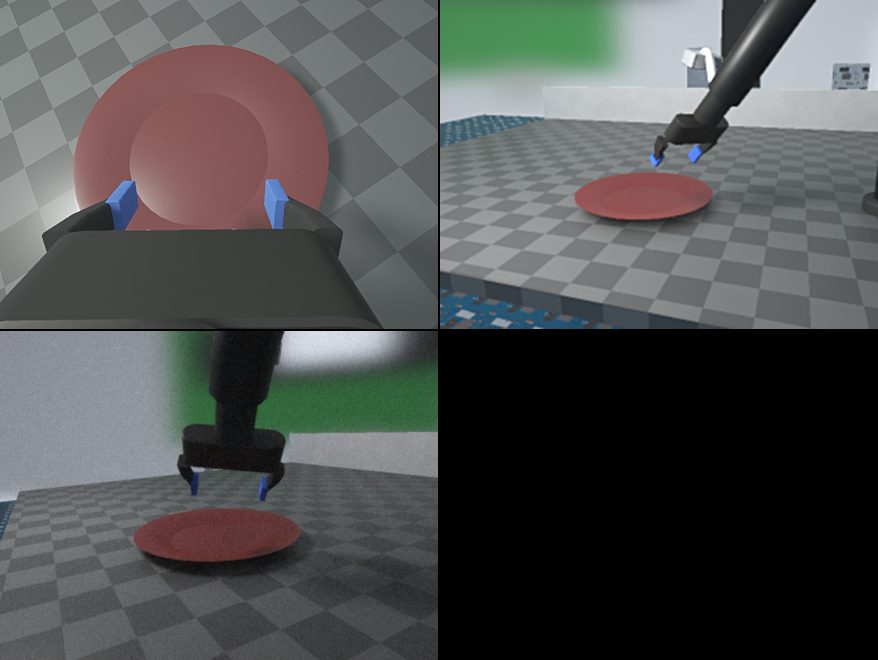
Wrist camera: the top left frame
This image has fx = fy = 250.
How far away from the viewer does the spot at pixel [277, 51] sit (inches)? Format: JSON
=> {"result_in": 11.3}
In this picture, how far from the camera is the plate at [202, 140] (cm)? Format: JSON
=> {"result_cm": 25.8}
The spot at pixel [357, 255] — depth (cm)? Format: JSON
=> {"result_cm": 21.2}
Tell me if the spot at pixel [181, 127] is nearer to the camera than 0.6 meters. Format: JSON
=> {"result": true}
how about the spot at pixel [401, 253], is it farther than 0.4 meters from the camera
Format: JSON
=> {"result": false}
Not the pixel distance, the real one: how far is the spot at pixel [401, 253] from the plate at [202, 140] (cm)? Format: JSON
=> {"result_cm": 20.5}
